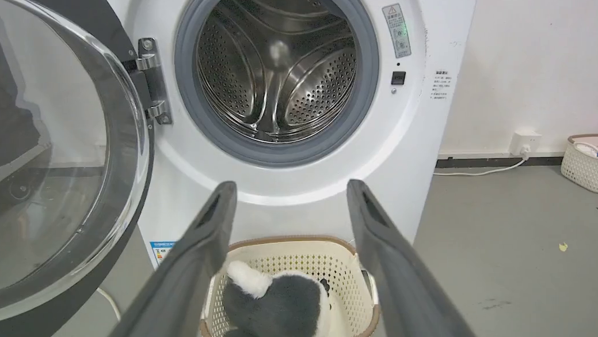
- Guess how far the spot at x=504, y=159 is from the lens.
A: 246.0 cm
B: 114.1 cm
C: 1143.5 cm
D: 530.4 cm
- B
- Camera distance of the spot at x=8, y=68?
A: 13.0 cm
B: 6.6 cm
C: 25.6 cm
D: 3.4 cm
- C
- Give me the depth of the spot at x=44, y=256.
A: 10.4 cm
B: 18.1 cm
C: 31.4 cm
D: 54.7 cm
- C
